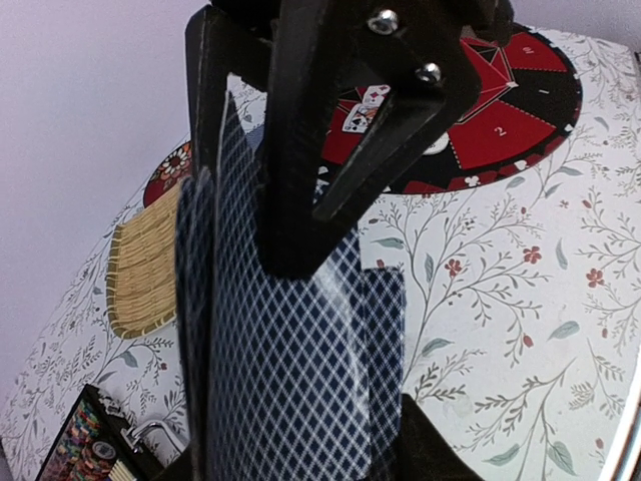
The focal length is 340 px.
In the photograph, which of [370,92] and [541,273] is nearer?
[541,273]

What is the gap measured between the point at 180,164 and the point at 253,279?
1.641 feet

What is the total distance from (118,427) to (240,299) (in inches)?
12.61

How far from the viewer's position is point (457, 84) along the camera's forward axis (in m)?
0.079

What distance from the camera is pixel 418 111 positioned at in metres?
0.084

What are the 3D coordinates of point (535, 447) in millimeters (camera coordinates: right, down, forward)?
(155, 151, 177)

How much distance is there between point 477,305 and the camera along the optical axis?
255 mm

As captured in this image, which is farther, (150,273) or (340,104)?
(340,104)

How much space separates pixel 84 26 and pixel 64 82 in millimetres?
93

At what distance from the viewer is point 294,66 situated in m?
0.063

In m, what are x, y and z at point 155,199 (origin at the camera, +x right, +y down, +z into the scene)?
(-0.248, -0.056, 0.480)

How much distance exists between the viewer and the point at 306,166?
0.071 meters

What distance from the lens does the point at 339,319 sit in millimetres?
75

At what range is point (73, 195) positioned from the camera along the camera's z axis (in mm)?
451

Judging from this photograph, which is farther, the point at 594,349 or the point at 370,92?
the point at 370,92

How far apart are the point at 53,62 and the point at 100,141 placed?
0.509 ft

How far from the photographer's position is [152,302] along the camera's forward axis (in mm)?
367
